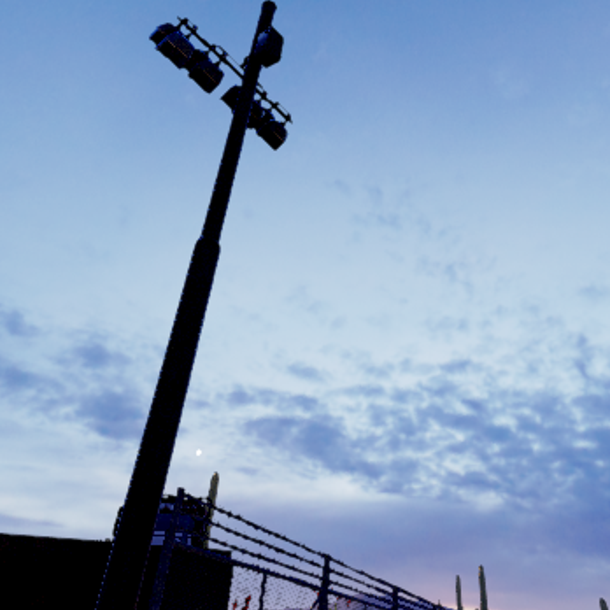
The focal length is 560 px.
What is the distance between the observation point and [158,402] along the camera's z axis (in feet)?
21.2

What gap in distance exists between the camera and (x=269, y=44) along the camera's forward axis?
9.02 meters

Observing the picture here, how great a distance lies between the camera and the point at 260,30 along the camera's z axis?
31.7 feet

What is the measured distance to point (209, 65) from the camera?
8941 mm

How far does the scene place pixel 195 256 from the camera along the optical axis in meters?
7.35

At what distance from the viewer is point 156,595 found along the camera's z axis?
512cm

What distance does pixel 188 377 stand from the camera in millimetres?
6721
